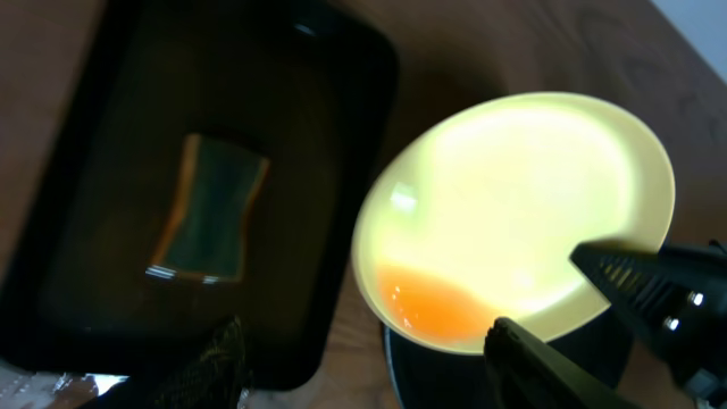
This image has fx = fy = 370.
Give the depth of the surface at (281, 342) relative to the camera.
approx. 29.0 cm
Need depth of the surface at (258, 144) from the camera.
approx. 27.9 cm
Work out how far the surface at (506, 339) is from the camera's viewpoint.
approx. 8.3 cm
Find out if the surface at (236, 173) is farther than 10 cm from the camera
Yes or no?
yes
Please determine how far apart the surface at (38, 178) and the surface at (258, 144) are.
approx. 13.6 cm
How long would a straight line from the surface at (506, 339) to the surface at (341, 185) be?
approx. 23.6 cm
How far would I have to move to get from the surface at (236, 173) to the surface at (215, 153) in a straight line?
approx. 1.8 cm
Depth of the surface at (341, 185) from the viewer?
approx. 30.8 cm
